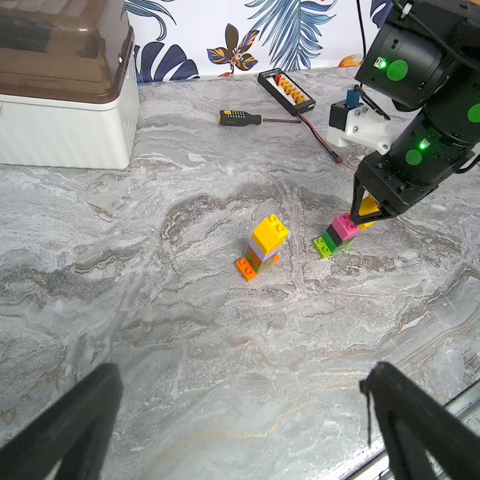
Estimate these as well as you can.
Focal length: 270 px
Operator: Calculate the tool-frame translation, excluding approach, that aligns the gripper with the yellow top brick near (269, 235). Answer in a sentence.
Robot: Aligning the claw with the yellow top brick near (269, 235) in the gripper's own frame takes 29 millimetres right and 74 millimetres down.
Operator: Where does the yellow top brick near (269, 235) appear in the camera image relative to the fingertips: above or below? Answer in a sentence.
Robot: The yellow top brick near (269, 235) appears above the fingertips in the camera image.
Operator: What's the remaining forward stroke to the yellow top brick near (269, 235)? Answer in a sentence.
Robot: Along where the gripper points, the separation between its tips and the yellow top brick near (269, 235) is 236 millimetres.
